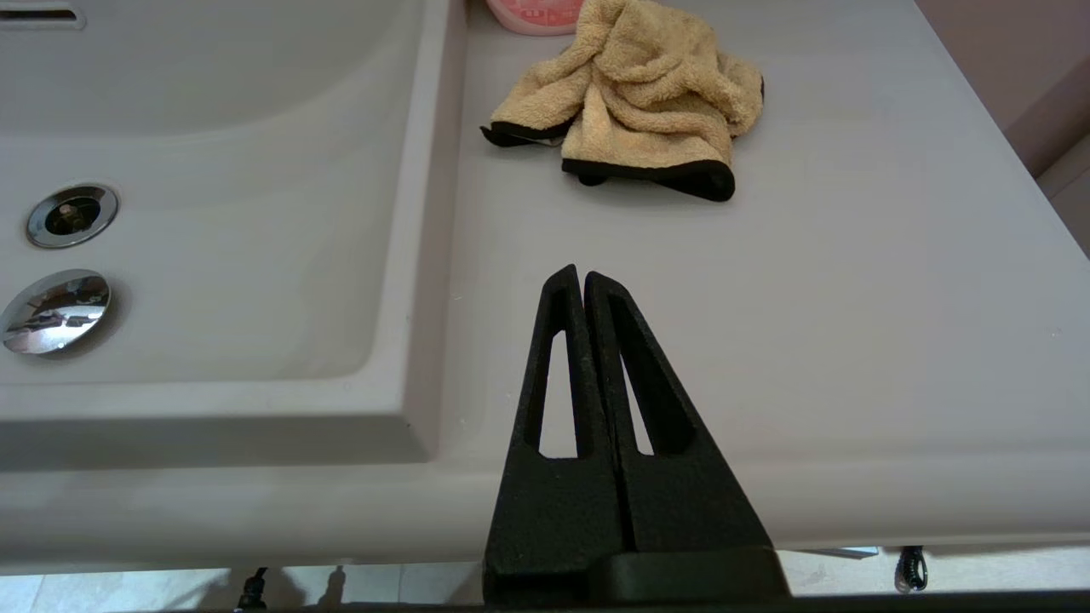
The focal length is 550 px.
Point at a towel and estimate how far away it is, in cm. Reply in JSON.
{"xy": [634, 93], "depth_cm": 32.3}
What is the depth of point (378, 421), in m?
0.22
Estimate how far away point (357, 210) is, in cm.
35.2
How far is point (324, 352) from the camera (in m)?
0.31
